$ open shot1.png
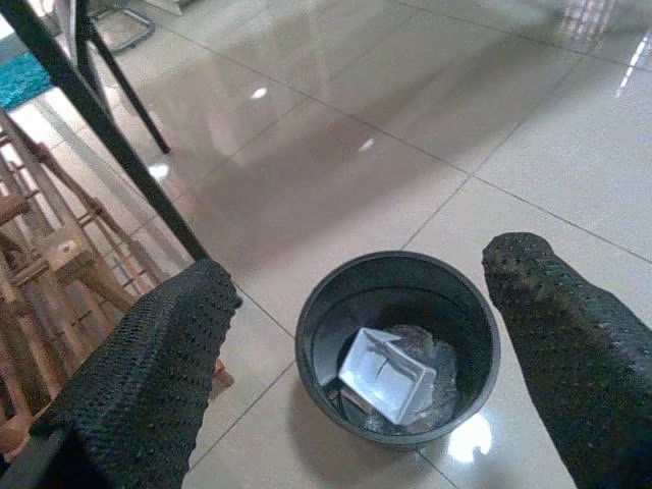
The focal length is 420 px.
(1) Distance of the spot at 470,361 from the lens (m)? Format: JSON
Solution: {"estimate_m": 0.578}
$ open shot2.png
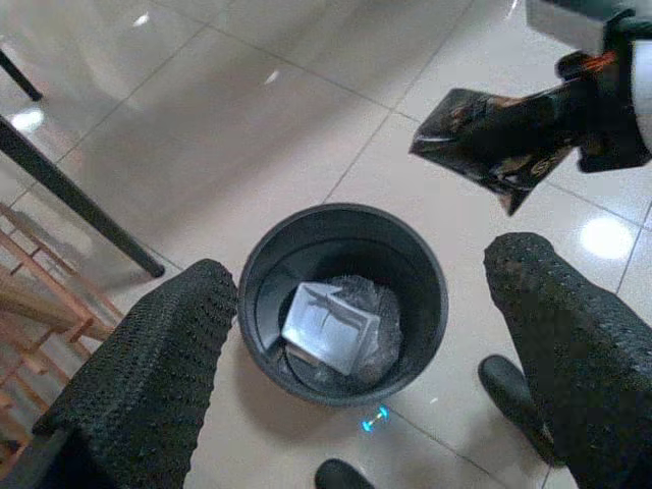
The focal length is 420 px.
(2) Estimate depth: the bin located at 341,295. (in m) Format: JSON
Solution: {"estimate_m": 0.660}
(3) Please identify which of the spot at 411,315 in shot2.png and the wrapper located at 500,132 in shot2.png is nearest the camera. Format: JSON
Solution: {"estimate": "wrapper located at 500,132 in shot2.png"}
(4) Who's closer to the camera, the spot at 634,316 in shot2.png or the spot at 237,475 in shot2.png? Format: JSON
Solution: {"estimate": "spot at 634,316 in shot2.png"}
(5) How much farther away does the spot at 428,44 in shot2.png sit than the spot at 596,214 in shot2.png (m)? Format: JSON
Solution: {"estimate_m": 0.141}
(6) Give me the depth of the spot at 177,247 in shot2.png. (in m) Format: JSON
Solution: {"estimate_m": 0.779}
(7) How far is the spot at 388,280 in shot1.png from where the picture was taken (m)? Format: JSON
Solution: {"estimate_m": 0.648}
